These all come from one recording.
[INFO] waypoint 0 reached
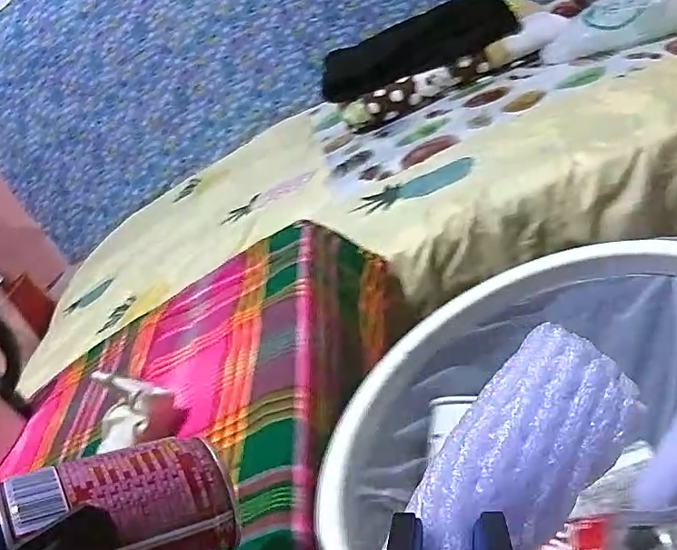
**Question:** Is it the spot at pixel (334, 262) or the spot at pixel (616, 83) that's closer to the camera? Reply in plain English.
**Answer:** Going with the spot at pixel (334, 262).

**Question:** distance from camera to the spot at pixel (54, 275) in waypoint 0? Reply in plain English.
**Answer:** The spot at pixel (54, 275) in waypoint 0 sits about 64.6 in away.

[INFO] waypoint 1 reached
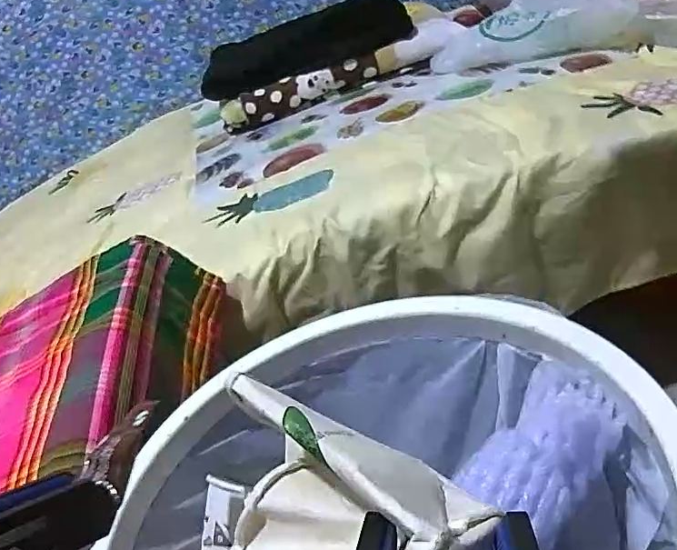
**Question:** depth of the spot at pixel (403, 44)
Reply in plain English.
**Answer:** Maybe 40.4 in.

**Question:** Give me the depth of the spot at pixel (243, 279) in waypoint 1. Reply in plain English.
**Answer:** Somewhere near 22.2 in.

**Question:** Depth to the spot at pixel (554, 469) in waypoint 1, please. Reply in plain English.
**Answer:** Roughly 6.3 in from the viewpoint.

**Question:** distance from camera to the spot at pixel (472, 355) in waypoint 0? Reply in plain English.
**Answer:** The camera is 12.1 in from the spot at pixel (472, 355) in waypoint 0.

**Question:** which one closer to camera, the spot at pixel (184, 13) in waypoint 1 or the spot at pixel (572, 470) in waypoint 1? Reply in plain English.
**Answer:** The spot at pixel (572, 470) in waypoint 1 is nearer.

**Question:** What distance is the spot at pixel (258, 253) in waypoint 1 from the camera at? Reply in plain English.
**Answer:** That's 22.7 in.

